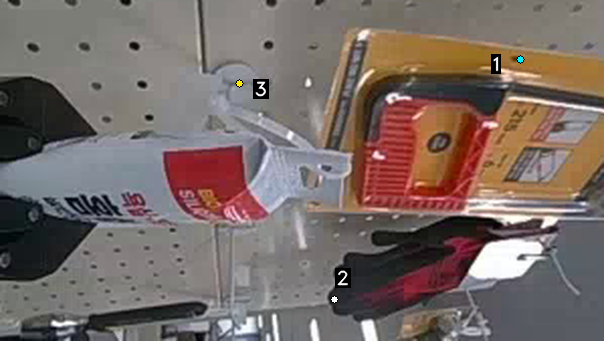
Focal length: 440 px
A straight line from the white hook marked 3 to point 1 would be 16.8 cm long.
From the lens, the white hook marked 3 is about 29.6 cm away.
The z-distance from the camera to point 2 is 39.1 cm.
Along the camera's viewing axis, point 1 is 22.7 cm out.
